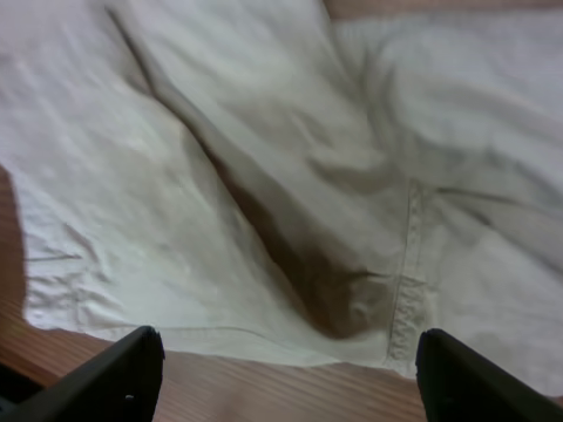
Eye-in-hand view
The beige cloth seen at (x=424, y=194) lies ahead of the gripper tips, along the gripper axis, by 162 mm.
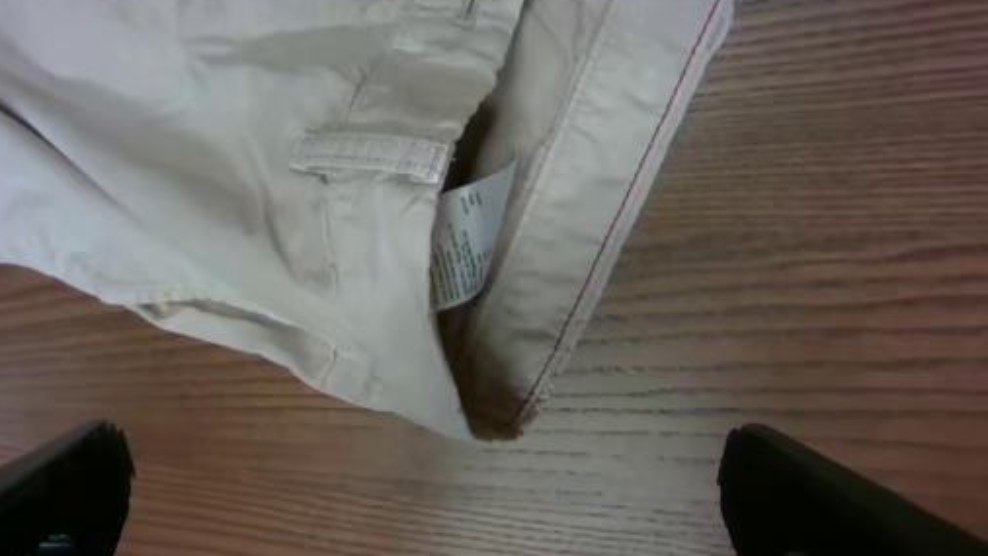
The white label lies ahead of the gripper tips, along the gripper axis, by 115 mm.
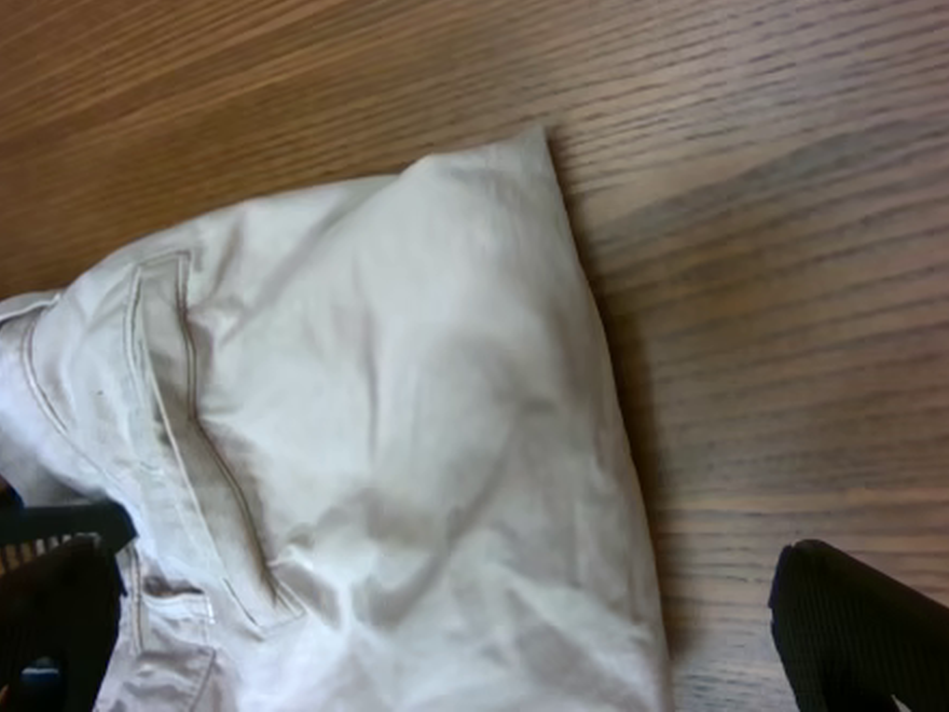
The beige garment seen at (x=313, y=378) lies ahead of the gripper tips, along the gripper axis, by 168 mm.
